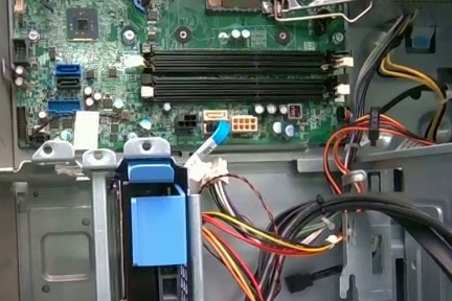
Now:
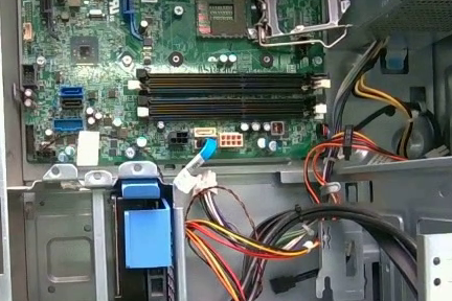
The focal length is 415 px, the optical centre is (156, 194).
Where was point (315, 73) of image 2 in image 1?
[336, 51]
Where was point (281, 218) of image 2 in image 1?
[301, 210]
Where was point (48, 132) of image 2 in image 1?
[42, 114]
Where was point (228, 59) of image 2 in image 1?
[241, 34]
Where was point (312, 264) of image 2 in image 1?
[332, 261]
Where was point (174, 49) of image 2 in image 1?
[181, 24]
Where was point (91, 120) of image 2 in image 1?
[89, 101]
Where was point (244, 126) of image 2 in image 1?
[258, 109]
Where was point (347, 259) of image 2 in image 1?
[373, 255]
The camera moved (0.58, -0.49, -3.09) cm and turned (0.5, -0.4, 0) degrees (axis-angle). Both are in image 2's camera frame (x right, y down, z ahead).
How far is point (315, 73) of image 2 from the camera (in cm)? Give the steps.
Same point in image 1: (336, 51)
Lens distortion: small
With the camera's turn undone = (336, 51) rotated by (-0.5, 0.4, 0) degrees = (339, 55)
Parallax in x = 339 − 315 = 24 px
Pixels from centre = 339 − 156 = 183 px
Depth = (focal length × move right − pixels from centre × move ahead) / parallax = (415 × 0.58 − 183 × (-3.09)) / 24 = (240.7 − (-565.47)) / 24 = 806.17 / 24 = 33.6 cm
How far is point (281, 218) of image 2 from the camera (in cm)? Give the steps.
Same point in image 1: (301, 210)
Lens distortion: small
With the camera's turn undone = (301, 210) rotated by (-0.5, 0.4, 0) degrees = (304, 214)
Parallax in x = 304 − 281 = 23 px
Pixels from centre = 304 − 156 = 148 px
Depth = (focal length × move right − pixels from centre × move ahead) / parallax = (415 × 0.58 − 148 × (-3.09)) / 23 = (240.7 − (-457.32)) / 23 = 698.02 / 23 = 30.3 cm
